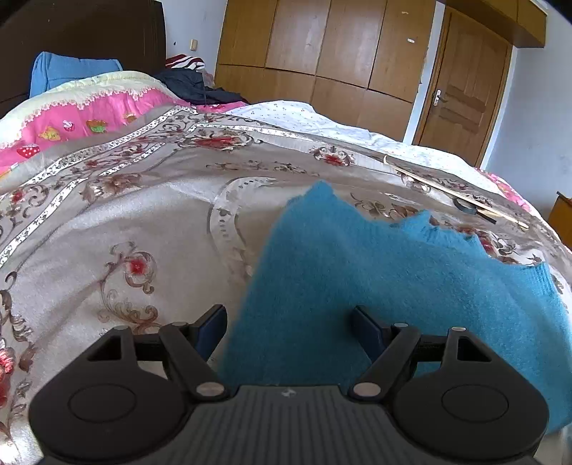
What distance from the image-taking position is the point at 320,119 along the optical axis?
0.991 m

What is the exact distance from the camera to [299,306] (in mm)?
152

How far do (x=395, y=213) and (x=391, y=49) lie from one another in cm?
204.2

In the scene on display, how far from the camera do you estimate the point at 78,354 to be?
0.403 ft

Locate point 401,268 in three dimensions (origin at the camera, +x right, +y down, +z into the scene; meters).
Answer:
(0.088, 0.016, 0.193)

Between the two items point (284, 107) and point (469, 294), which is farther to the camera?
point (284, 107)

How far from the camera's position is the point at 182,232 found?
0.806 feet

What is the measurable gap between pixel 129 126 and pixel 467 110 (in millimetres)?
3061

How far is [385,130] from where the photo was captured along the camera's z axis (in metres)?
1.995

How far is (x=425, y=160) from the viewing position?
0.859 meters

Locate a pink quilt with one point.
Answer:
(72,122)

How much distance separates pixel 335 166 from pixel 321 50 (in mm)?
1784

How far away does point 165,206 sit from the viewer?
10.62 inches

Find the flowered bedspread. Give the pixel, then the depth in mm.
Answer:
[143, 229], 233 mm

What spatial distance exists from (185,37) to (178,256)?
1.837 meters

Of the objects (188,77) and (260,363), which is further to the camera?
(188,77)

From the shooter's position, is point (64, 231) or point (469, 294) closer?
point (469, 294)

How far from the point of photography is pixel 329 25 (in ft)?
5.034

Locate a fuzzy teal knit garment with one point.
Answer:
(375,283)

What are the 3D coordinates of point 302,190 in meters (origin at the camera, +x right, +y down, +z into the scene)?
(0.021, -0.079, 0.364)
